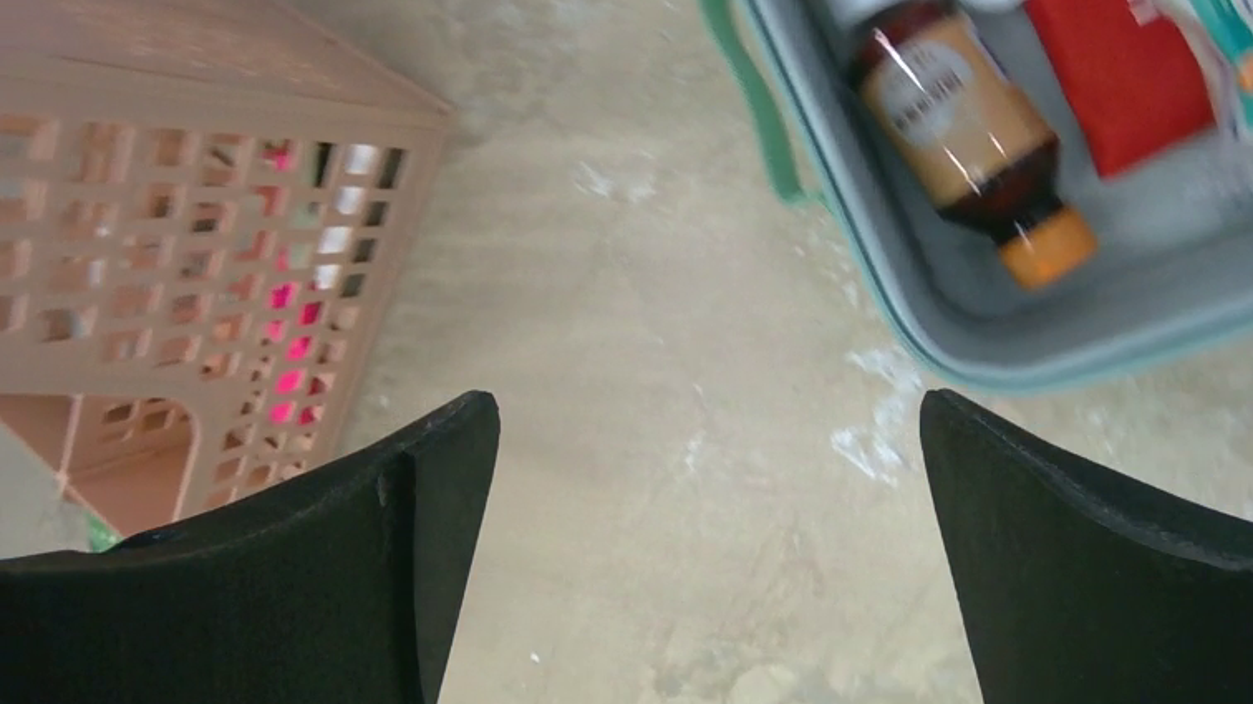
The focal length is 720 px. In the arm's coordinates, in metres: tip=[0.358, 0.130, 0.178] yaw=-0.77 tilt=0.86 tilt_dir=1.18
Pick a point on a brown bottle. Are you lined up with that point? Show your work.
Brown bottle: pixel (968, 131)
Spot straight below the gripper: (865, 325)
Error right in the image ≈ 0.041 m
Error up in the image ≈ 0.068 m
Image right, in the arm's axes = (cos(yaw), sin(yaw)) = (cos(-0.77), sin(-0.77)) = (0.718, -0.696)
Image up, in the arm's axes = (-sin(yaw), cos(yaw)) = (0.696, 0.718)
Move = error right * image right + error up * image up = 0.041 * (0.718, -0.696) + 0.068 * (0.696, 0.718) = (0.077, 0.020) m
New position = tip + move = (0.358, 0.130) + (0.077, 0.020) = (0.435, 0.150) m
Distance to move = sqrt(0.077^2 + 0.020^2) = 0.080 m
Lined up (within 0.02 m)? 0.080 >= 0.02, so no
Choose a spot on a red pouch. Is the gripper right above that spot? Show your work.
Red pouch: pixel (1114, 45)
Spot straight below the gripper: (865, 325)
Error right in the image ≈ 0.084 m
Error up in the image ≈ 0.096 m
Image right, in the arm's axes = (cos(yaw), sin(yaw)) = (cos(-0.77), sin(-0.77)) = (0.718, -0.696)
Image up, in the arm's axes = (-sin(yaw), cos(yaw)) = (0.696, 0.718)
Move = error right * image right + error up * image up = 0.084 * (0.718, -0.696) + 0.096 * (0.696, 0.718) = (0.127, 0.010) m
New position = tip + move = (0.358, 0.130) + (0.127, 0.010) = (0.485, 0.140) m
Distance to move = sqrt(0.127^2 + 0.010^2) = 0.127 m
Lined up (within 0.02 m)? 0.127 >= 0.02, so no
